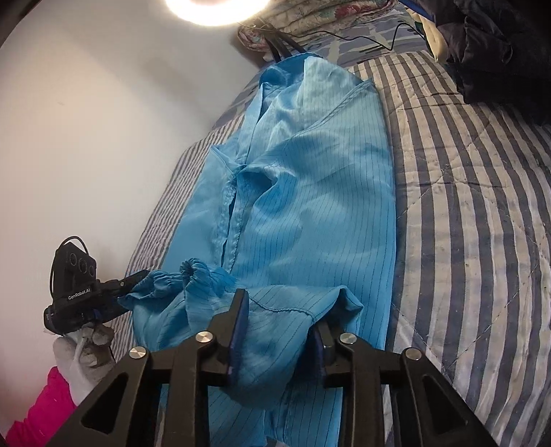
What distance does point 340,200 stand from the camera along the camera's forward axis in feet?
0.598

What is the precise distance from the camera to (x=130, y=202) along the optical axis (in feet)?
1.763

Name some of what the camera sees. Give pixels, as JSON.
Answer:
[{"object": "elastic cuff", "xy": [190, 271]}]

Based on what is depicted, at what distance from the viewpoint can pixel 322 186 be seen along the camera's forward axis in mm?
207

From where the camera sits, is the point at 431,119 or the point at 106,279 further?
the point at 106,279

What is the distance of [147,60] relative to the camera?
0.526m

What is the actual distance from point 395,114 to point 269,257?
0.210m

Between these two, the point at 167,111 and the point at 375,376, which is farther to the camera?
the point at 167,111

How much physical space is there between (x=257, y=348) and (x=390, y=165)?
0.171 meters

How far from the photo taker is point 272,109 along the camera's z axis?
1.137 ft

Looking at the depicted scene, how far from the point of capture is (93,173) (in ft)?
1.467

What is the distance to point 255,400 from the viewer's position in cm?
8.0

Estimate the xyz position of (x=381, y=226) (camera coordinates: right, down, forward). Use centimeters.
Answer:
(7.2, 0.1, 14.2)

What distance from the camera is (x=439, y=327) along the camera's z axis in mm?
95

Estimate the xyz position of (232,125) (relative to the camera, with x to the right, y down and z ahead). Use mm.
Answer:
(-101, -238, 503)

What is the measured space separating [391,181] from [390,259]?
0.069 metres

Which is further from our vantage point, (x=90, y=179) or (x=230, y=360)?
(x=90, y=179)

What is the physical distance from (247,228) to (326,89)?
232 millimetres
